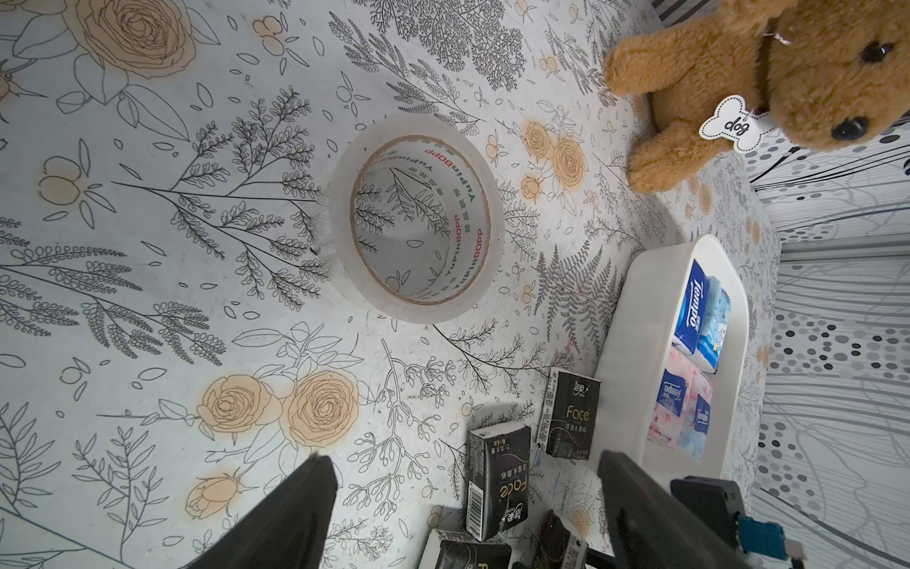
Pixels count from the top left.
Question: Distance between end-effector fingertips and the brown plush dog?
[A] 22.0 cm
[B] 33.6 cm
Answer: [B] 33.6 cm

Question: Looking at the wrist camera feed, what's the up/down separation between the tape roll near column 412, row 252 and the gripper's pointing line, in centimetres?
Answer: 1.3 cm up

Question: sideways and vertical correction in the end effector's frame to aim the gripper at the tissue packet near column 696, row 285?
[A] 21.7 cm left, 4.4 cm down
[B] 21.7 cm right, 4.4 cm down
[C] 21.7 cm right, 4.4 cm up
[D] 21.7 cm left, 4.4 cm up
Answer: [B] 21.7 cm right, 4.4 cm down

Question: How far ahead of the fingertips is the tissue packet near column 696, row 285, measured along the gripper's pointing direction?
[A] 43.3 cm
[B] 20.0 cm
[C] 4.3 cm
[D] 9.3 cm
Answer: [B] 20.0 cm

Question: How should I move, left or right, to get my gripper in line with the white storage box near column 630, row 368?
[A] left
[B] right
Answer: [B] right

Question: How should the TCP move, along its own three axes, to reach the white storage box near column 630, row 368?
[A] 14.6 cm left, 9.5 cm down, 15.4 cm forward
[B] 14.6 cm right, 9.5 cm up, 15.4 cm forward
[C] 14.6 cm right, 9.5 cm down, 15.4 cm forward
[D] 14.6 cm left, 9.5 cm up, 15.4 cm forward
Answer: [C] 14.6 cm right, 9.5 cm down, 15.4 cm forward

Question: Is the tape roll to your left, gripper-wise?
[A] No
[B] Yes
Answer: [B] Yes

